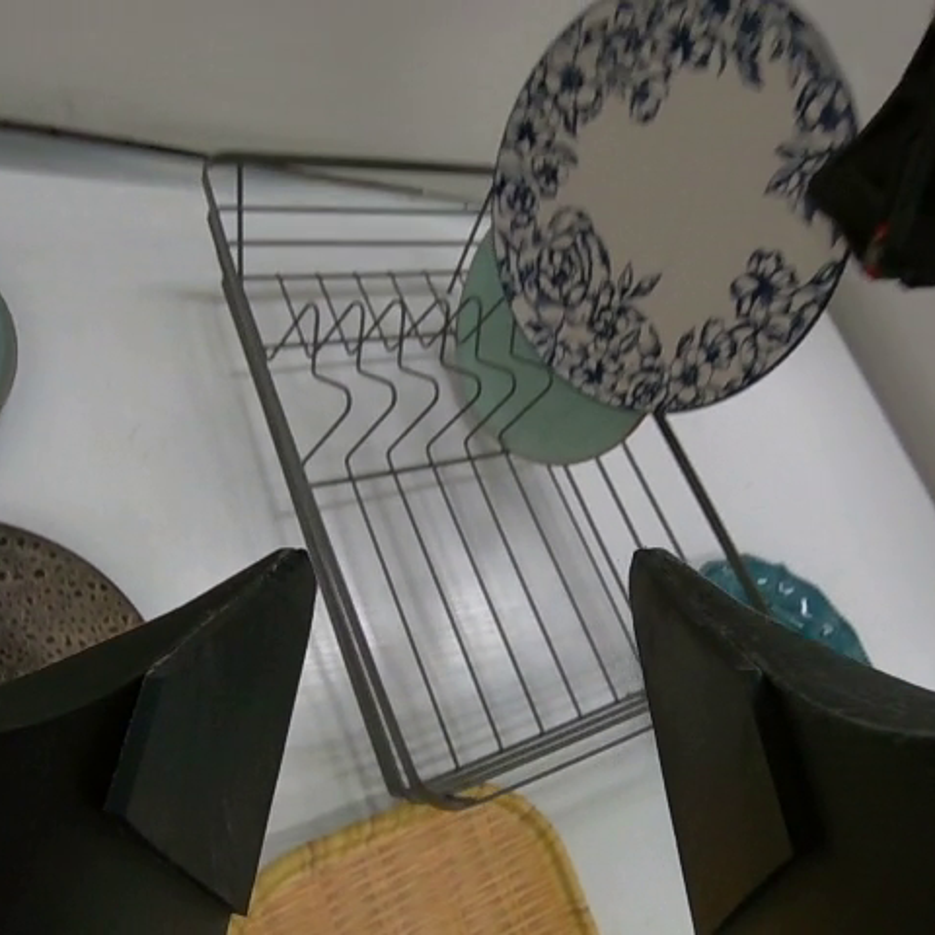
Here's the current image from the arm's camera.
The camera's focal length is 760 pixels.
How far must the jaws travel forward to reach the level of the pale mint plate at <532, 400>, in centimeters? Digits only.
27.7

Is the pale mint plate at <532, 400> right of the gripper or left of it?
right

